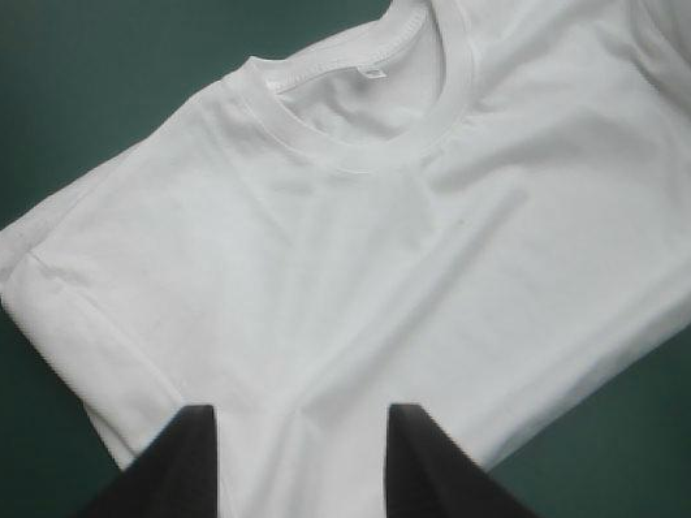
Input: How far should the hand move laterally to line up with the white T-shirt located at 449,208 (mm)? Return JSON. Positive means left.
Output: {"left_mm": -100}
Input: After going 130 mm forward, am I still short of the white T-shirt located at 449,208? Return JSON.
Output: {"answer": true}
